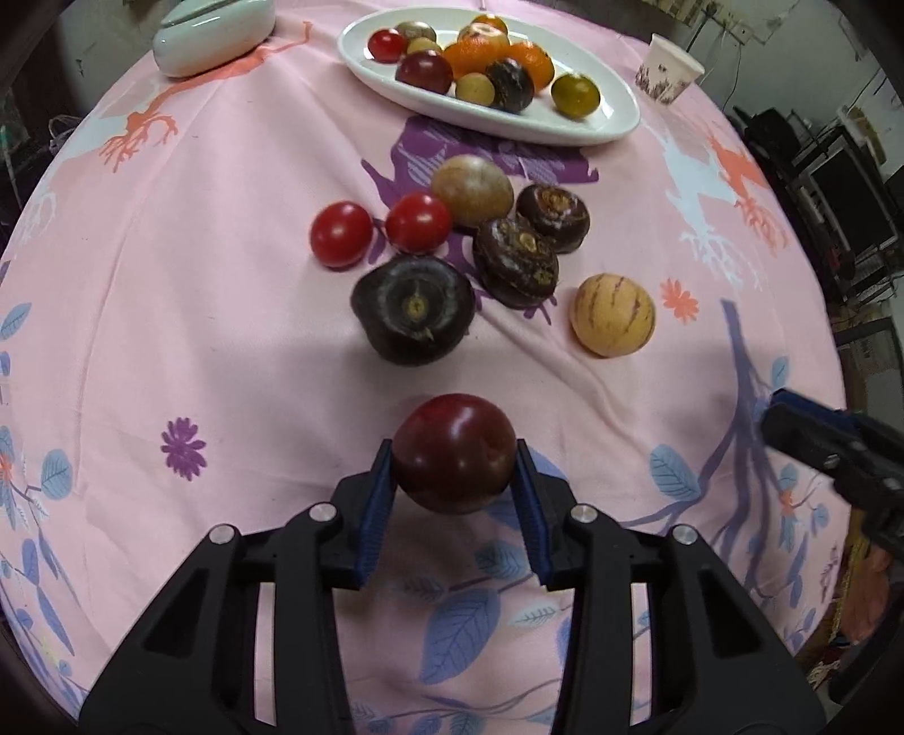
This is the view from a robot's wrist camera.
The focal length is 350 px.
> How is the dark red plum positioned relative to the camera? Give its x, y, z in mm, where the axes are x right, y down, z forward.
1, 26, 96
